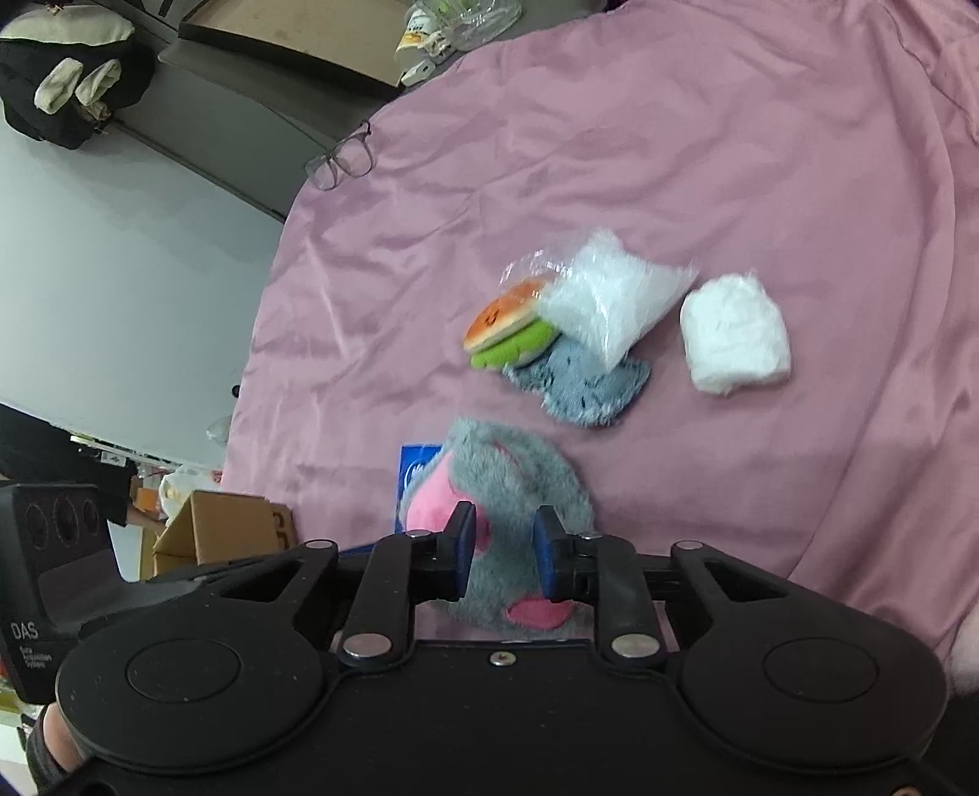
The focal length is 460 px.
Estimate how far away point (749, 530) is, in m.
0.158
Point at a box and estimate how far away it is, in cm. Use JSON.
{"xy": [219, 526], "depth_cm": 30.0}
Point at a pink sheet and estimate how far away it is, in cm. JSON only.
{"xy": [793, 142], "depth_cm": 18.5}
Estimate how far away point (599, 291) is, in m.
0.188
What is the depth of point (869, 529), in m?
0.121
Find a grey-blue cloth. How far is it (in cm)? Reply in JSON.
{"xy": [586, 396], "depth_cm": 20.5}
